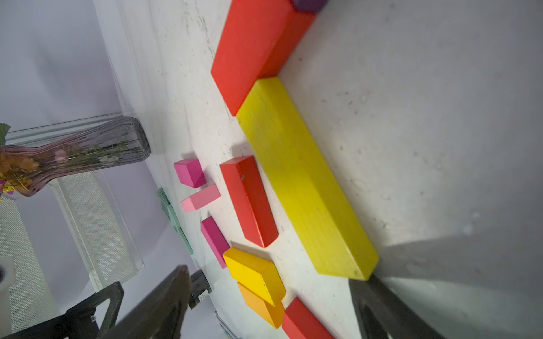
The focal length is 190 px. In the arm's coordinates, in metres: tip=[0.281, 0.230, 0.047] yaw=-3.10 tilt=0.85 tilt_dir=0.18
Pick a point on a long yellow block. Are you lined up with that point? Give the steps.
Long yellow block: at (305, 181)
Where the gripper would land if it went straight down: (311, 235)
Offset right in the image ≈ 0.002 m
Offset up in the image ≈ 0.046 m
Image right, in the arm's axes = (cos(yaw), sin(yaw)) = (cos(-3.10), sin(-3.10)) = (-0.999, -0.042)
Image up, in the arm's axes = (-sin(yaw), cos(yaw)) = (0.042, -0.999)
Move = offset right × image right + offset up × image up = 0.002 × (-0.999, -0.042) + 0.046 × (0.042, -0.999) = (0.000, -0.046) m
New position = tip + move = (0.281, 0.230) + (0.000, -0.046) = (0.281, 0.184) m
Length of the move = √(0.000² + (-0.046)²) = 0.046 m
Lined up (within 0.02 m)? 0.046 ≥ 0.02, so no
